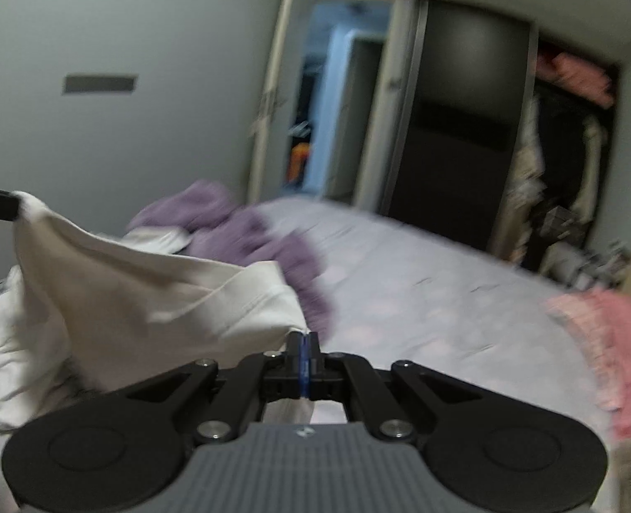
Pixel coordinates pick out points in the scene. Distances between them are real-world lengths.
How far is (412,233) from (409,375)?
1.47 metres

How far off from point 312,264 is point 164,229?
0.33 meters

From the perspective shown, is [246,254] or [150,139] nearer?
[246,254]

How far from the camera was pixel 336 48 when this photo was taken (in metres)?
3.24

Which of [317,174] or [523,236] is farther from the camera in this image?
[317,174]

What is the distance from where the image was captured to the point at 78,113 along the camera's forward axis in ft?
3.52

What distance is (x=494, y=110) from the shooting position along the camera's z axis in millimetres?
1921

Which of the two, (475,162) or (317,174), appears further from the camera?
(317,174)

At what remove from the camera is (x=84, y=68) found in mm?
987

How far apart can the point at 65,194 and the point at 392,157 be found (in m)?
2.27

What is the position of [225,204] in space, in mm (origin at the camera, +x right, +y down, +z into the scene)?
(-220, -128, 738)

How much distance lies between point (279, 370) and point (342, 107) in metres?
3.92

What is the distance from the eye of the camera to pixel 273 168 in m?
2.49

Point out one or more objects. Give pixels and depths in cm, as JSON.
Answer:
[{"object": "purple fleece", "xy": [244, 234], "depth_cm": 64.3}, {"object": "cream-white garment", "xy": [144, 301], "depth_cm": 15.1}, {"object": "pale dotted bedsheet", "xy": [436, 293], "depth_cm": 92.1}]

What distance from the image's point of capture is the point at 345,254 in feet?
3.49

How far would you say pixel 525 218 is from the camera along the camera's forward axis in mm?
2099

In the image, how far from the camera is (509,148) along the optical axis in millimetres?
1952

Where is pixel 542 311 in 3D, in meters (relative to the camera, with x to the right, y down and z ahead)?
(0.867, 0.202, 0.942)
